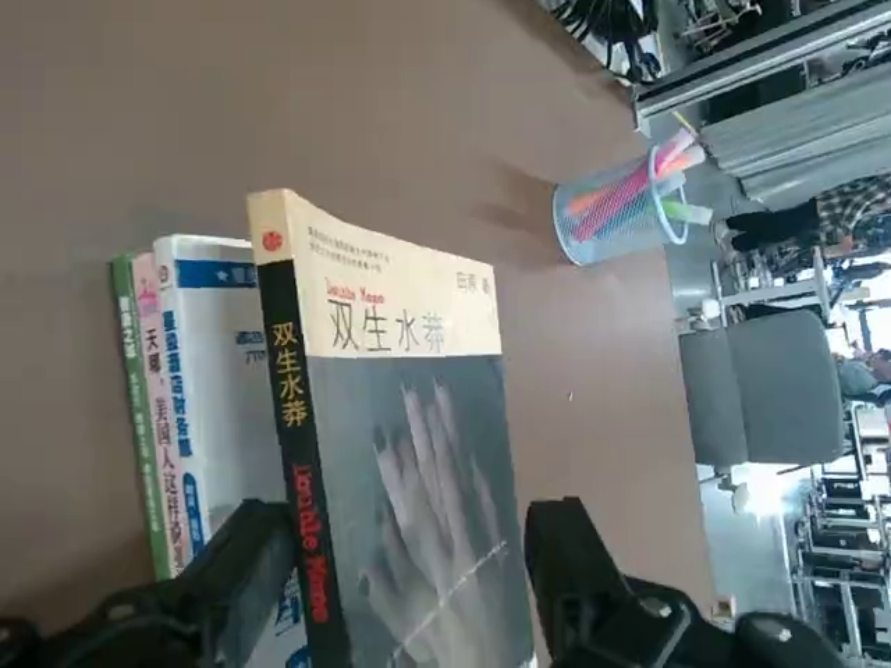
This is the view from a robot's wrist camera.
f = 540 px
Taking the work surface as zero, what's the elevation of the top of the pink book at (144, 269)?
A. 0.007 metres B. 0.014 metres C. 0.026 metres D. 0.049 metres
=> C
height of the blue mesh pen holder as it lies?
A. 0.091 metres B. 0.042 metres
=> A
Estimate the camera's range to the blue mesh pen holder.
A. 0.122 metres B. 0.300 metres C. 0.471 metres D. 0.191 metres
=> C
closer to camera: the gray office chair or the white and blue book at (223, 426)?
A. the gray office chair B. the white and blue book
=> B
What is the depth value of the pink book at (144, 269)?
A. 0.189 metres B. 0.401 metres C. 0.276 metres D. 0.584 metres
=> A
